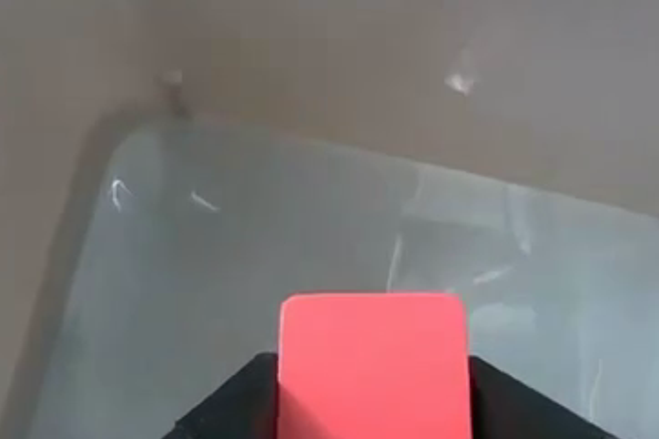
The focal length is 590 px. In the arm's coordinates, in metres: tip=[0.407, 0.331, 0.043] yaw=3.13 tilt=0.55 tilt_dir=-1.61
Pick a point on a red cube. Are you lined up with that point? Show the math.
Red cube: pixel (372, 388)
Spot straight below the gripper: (386, 387)
Gap right in the image ≈ -0.004 m
Gap up in the image ≈ 0.000 m
Image right, in the arm's axes = (cos(yaw), sin(yaw)) = (cos(3.13), sin(3.13)) = (-1.000, 0.012)
Image up, in the arm's axes = (-sin(yaw), cos(yaw)) = (-0.012, -1.000)
Move = gap right × image right + gap up × image up = -0.004 × (-1.000, 0.012) + 0.000 × (-0.012, -1.000) = (0.004, 0.000) m
New position = tip + move = (0.407, 0.331) + (0.004, 0.000) = (0.411, 0.331) m
Length of the move = √(0.004² + 0.000²) = 0.004 m
Lined up (within 0.02 m)? 0.004 < 0.02, so yes
